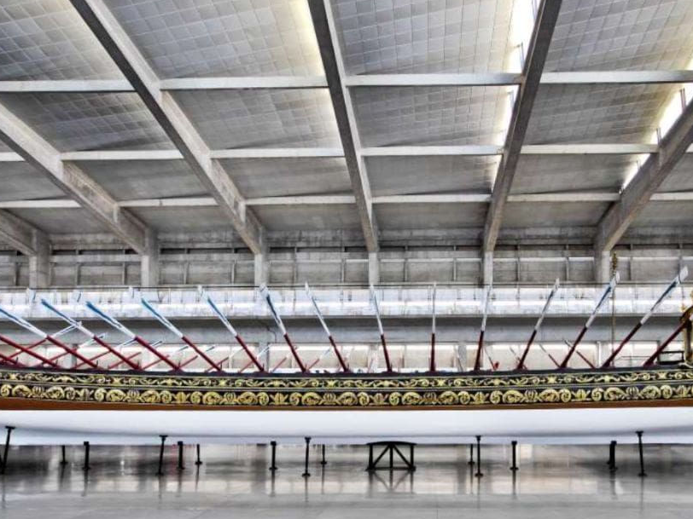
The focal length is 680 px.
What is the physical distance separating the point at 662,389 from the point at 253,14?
1237 cm

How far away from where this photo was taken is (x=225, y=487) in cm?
901

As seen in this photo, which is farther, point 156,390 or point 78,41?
point 78,41

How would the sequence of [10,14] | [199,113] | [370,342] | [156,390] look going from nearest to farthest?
[156,390] < [10,14] < [199,113] < [370,342]

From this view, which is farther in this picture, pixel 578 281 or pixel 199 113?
pixel 578 281

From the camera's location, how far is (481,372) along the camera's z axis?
931 centimetres

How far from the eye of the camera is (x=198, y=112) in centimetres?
2036

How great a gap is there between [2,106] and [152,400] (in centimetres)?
1407

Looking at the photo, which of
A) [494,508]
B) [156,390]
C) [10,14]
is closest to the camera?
[494,508]

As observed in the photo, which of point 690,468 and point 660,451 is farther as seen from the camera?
point 660,451

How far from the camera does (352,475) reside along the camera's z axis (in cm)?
1040

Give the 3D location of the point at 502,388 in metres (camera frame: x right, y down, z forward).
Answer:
(2.15, 1.78, 9.26)

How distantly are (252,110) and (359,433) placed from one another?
1291 cm

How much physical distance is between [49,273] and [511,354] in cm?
2082

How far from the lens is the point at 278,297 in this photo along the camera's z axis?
1038 inches

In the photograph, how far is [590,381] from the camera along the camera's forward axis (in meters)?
9.08

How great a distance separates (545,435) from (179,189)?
19201mm

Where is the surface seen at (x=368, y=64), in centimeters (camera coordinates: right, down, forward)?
(58, -520, 1807)

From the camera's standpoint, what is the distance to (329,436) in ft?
34.2

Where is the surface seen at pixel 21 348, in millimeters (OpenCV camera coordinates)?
(-4323, 1196, 9159)

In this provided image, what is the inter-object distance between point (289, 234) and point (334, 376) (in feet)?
69.3

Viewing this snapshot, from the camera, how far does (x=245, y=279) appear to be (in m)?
30.4

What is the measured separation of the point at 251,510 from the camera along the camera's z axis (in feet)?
22.8
